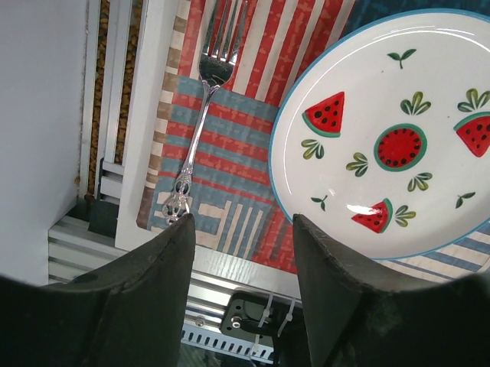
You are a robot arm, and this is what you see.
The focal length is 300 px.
Query: Say whether the silver fork near column 217, row 61 is less than 6.5 cm from the pincer tips. Return a boolean.
Result: False
Query: Quick one: fingertip distance to the placemat near column 240, row 221? Measure in centimetres. A rough figure will do.
Result: 14
